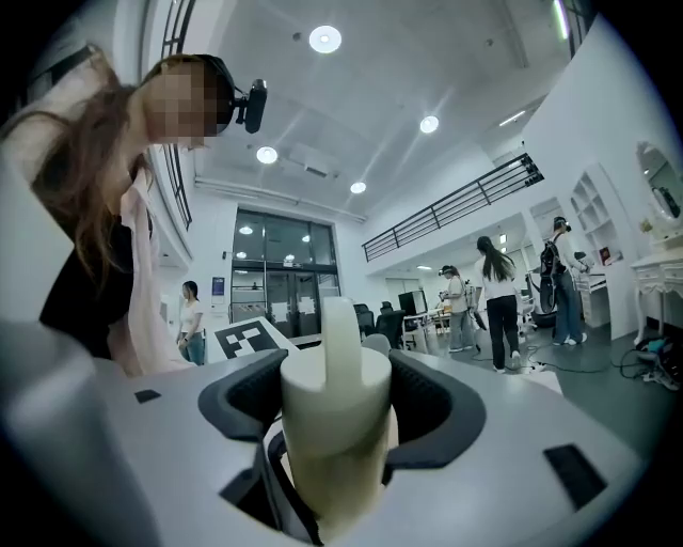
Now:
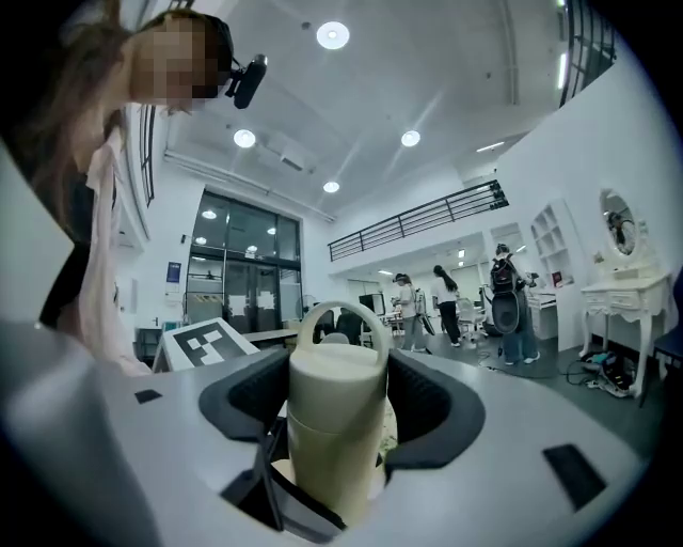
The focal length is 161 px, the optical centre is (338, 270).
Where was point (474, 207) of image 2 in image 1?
[508, 186]
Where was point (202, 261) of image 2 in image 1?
[244, 273]
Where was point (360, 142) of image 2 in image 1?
[378, 138]
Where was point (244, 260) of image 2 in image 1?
[283, 269]
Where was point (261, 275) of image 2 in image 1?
[301, 281]
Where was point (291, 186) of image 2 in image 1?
[319, 193]
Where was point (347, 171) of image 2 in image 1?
[372, 169]
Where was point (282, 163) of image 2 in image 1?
[306, 173]
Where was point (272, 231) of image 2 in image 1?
[306, 238]
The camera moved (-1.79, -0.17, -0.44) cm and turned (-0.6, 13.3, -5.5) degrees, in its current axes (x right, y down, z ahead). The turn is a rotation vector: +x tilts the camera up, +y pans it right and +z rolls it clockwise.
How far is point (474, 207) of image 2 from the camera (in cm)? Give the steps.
Match in image 1: (508, 186)
Lens distortion: too large to triangulate
Depth by eye ≈ 345.3 cm
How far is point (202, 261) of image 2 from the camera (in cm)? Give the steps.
Match in image 1: (244, 273)
Lens distortion: too large to triangulate
Depth by eye ≈ 345.4 cm
